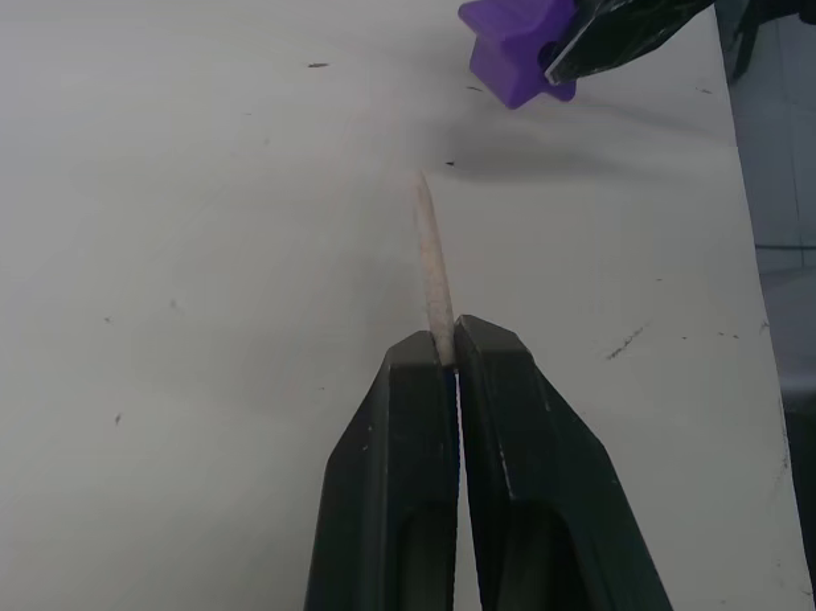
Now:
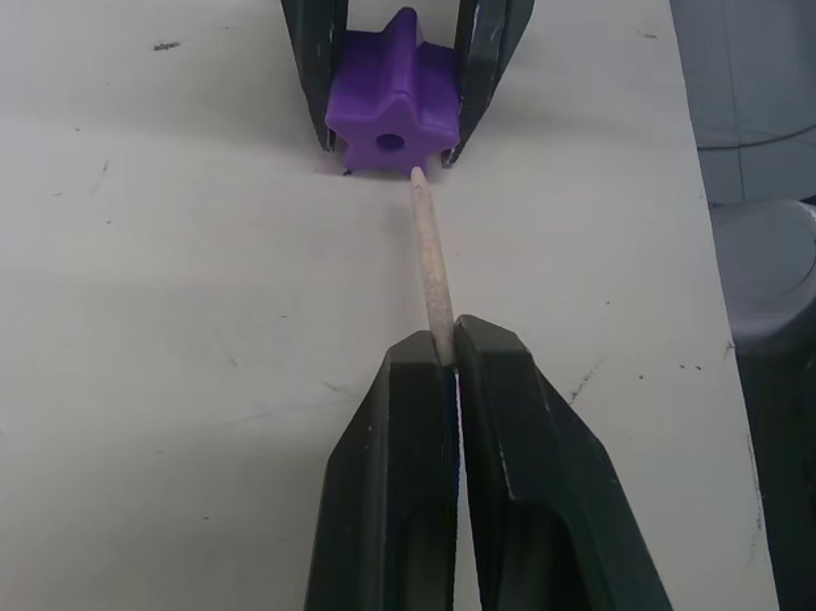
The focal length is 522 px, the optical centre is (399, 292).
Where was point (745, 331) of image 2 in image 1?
[792, 384]
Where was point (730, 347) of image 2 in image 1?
[766, 325]
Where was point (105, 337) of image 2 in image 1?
[258, 254]
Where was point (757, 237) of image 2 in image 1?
[806, 296]
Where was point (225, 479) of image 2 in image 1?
[341, 362]
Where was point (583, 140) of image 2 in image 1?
[643, 162]
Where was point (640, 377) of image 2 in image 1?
[683, 339]
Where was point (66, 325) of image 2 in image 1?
[231, 242]
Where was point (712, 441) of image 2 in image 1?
[743, 396]
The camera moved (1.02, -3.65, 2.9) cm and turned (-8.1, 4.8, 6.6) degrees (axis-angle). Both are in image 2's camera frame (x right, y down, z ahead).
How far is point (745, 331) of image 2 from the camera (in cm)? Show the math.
Match in image 1: (792, 384)
Lens distortion: too large to triangulate
Estimated depth: about 28.5 cm
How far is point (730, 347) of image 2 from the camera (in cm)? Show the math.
Match in image 1: (766, 325)
Lens distortion: small
Corrected for the turn = (766, 325) rotated by (8.1, -4.8, -6.6) degrees = (703, 213)
Disparity in y = 213 - 347 = -134 px
Pixels from centre = 213 - 292 = -79 px
Depth = (focal length * move down - pixels from centre * move ahead) / disparity = (522 * (-3.65) - (-79) * 2.9) / (-134) = (-1905.3 - (-229.1)) / (-134) = -1676.2 / (-134) = 12.5 cm
